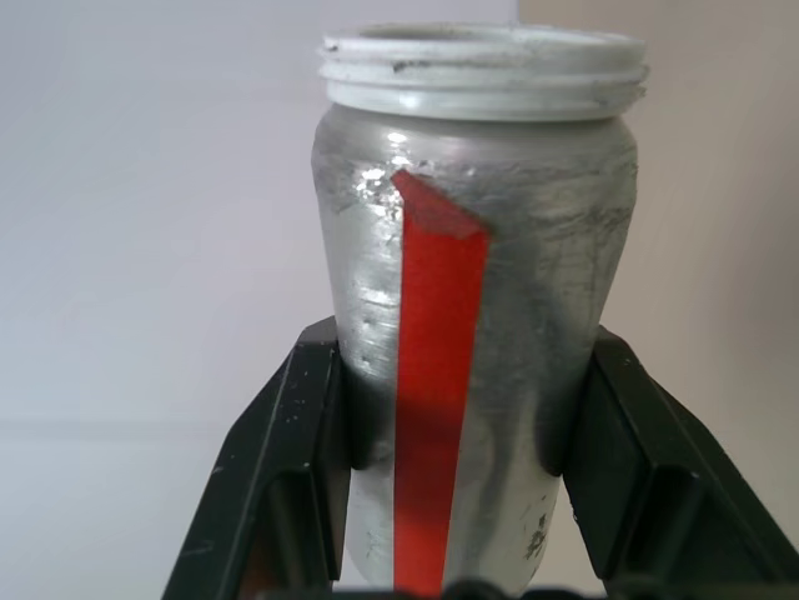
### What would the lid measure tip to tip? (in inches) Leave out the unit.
1.6

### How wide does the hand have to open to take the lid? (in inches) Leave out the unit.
0.4

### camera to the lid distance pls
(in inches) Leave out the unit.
2.1

